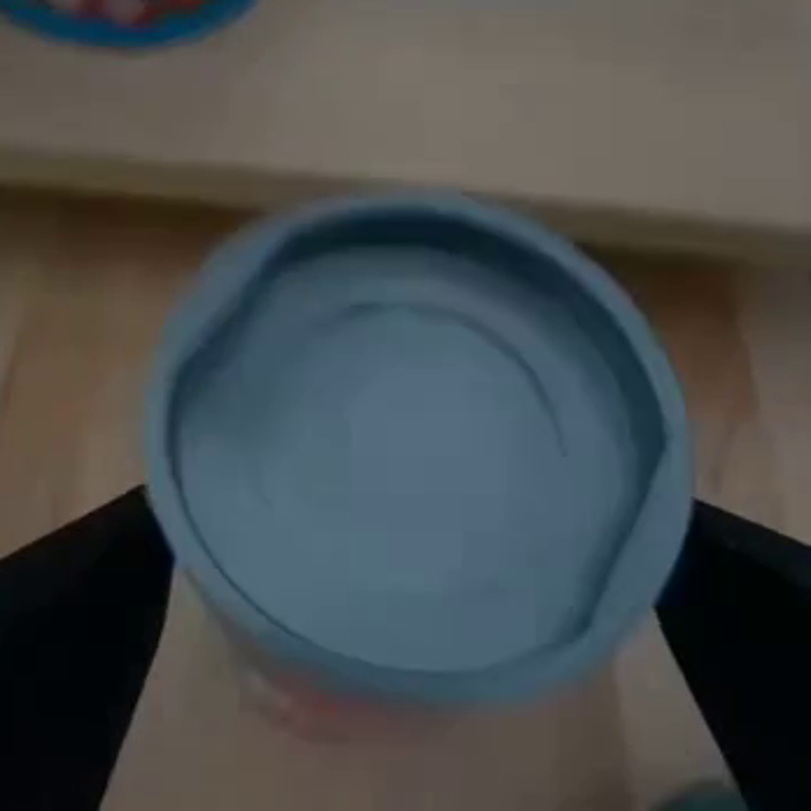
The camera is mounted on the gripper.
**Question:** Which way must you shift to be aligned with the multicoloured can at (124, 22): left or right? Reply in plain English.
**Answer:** The multicoloured can at (124, 22) is positioned to the gripper's left.

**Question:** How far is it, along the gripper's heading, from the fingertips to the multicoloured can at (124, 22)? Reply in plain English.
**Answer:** The forward distance from the fingertips along the tool axis to the multicoloured can at (124, 22) is 0.076 m.

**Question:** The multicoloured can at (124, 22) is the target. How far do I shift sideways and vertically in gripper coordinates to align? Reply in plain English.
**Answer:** To center the multicoloured can at (124, 22) on the tool axis, the gripper moves 0.058 m to the left and 0.076 m up.

